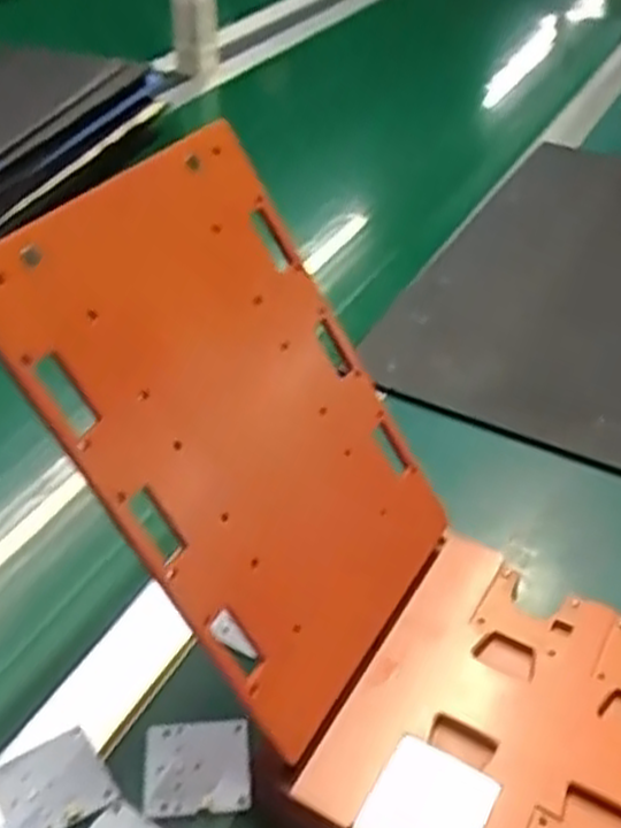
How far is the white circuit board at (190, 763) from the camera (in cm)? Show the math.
Edges: (143, 770), (250, 769)
Real size ≈ 5.0 cm
Apparent size = √((250 - 143)² + (770 - 769)²) = 107 px
Focal length ≈ 880 px
Depth = focal length × real size / apparent size = 880 × 5.0 / 107 = 41.1 cm
